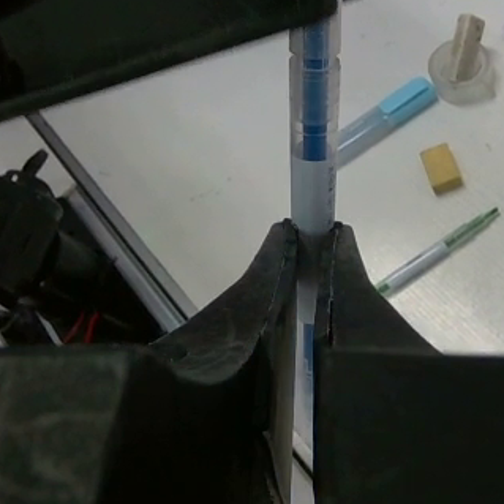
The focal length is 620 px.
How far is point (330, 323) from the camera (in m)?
0.087
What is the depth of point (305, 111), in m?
0.121
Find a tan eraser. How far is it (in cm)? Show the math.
Pixel: (438, 158)
Endpoints: (433, 146), (449, 189)
Size in the image = sqrt((449 - 433)^2 + (189 - 146)^2) = 46 px
Physical size ≈ 3.5 cm
Depth = focal length * physical size / size in the image = 620 * 3.5 / 46 = 47.2 cm
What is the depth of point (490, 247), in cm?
42.4
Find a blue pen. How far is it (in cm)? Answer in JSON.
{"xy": [413, 95], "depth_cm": 49.0}
